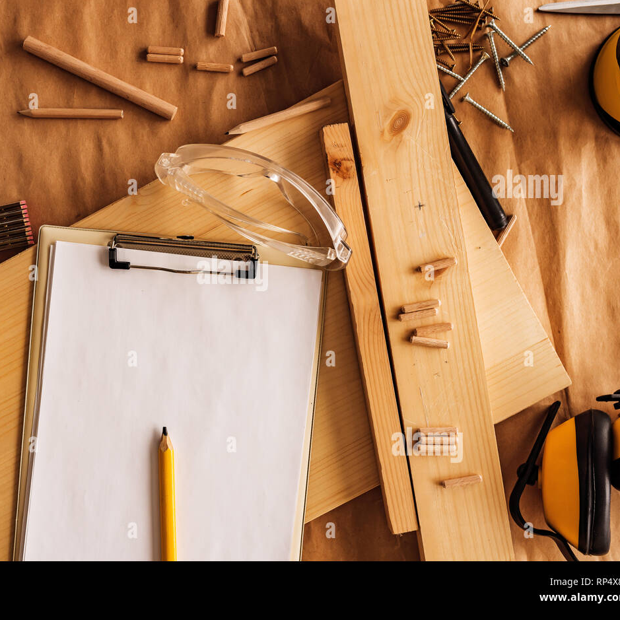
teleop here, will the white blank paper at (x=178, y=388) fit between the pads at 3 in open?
No.

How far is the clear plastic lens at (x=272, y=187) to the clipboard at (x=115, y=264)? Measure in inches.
5.3 in.

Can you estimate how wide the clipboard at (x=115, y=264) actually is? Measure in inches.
9.0 in.

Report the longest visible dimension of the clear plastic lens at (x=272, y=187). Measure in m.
0.161 m.

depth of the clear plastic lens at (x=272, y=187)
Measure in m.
0.481 m.

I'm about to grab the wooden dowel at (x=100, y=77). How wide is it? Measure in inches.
0.4 in.

